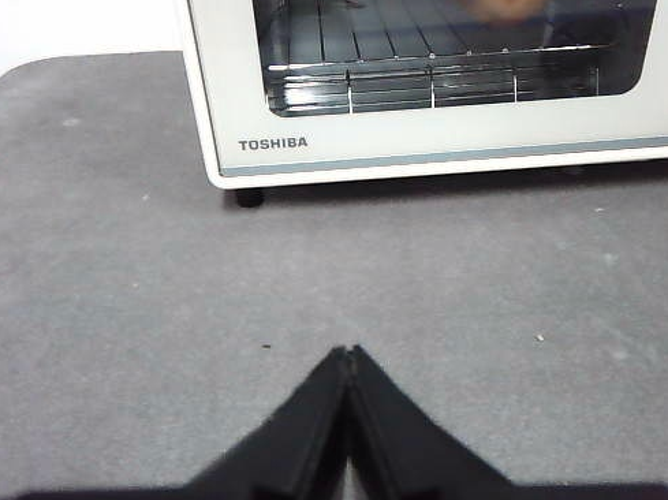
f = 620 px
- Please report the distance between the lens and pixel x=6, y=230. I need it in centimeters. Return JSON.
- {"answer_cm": 41.2}
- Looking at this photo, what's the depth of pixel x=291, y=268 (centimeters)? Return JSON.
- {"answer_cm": 35.6}
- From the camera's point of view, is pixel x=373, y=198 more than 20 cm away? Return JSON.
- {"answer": true}
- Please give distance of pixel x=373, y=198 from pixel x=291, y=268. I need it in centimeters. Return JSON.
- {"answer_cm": 9.1}
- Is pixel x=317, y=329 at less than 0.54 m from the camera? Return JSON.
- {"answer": true}
